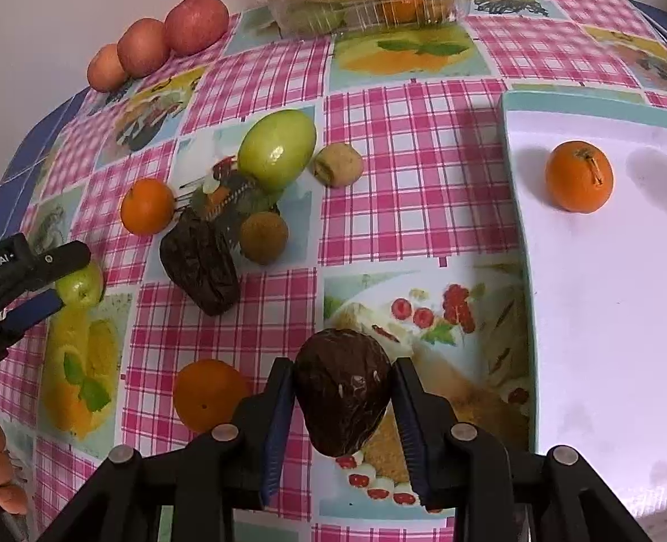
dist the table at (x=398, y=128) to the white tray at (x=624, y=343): 16.7cm
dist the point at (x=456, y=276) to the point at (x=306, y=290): 7.1cm
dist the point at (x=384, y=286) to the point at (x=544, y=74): 18.5cm
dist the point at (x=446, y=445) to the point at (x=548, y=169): 13.4cm
